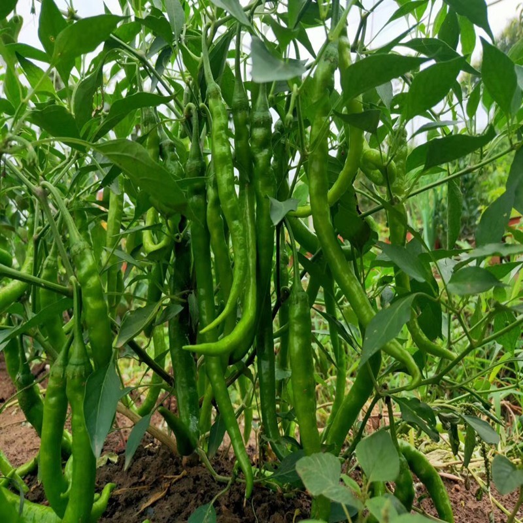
Operator: please estimate depth for the green leaf at <101, 404>
A: 25.3 inches
B: 17.4 inches
Robot: B
